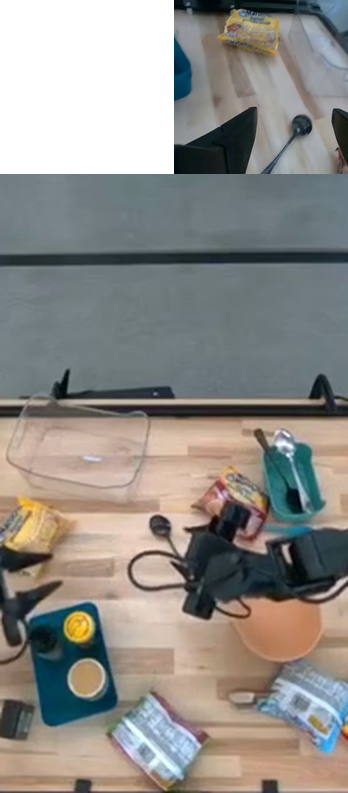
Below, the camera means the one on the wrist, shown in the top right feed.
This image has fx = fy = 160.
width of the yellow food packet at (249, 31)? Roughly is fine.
About 13 centimetres

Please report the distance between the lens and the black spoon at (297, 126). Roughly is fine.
About 29 centimetres

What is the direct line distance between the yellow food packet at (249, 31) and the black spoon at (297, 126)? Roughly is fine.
About 24 centimetres

